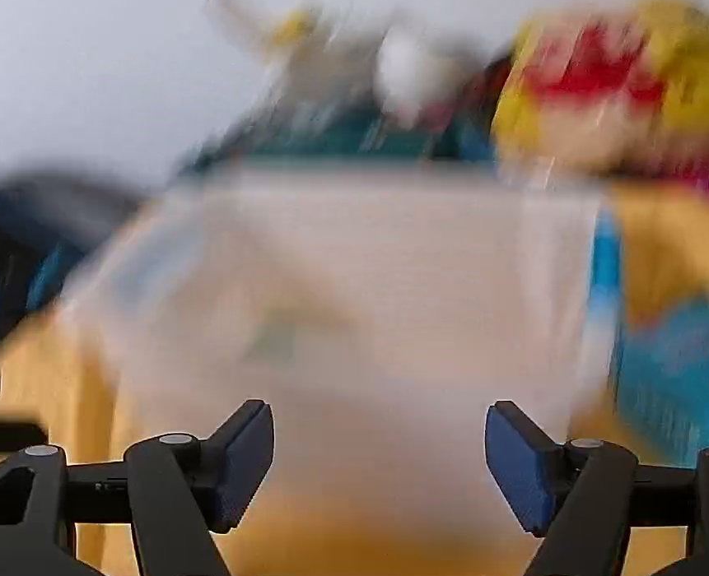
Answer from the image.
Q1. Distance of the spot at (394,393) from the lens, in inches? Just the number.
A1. 9.2

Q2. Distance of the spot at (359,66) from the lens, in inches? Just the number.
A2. 25.2

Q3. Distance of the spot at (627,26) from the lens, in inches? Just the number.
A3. 17.1

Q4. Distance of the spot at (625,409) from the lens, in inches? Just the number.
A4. 14.0

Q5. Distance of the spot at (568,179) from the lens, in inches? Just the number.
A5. 17.9

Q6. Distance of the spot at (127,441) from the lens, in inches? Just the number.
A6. 15.7

